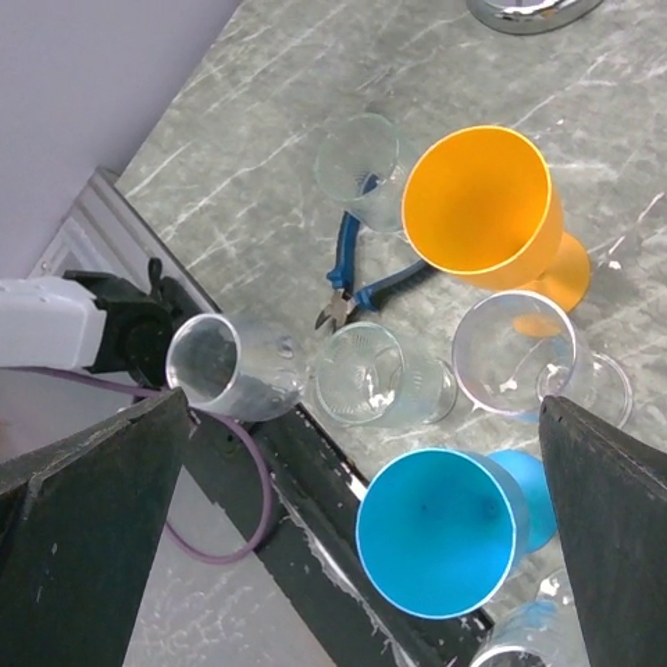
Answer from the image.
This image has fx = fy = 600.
During a left-to-right gripper sweep in the camera's view, is the blue cup at [456, 507] reached after or before the gripper's present spot? Answer: after
Coming at the blue cup at [456, 507] from the side nearest the gripper: is that from the right or left in the image? Answer: left
If the orange cup at [481, 202] is the target, which direction of camera turn would worsen the aim, left or right? Answer: left
Is there more horizontal room between the orange cup at [481, 202] and the right edge of the photo than between it and the left edge? Answer: no
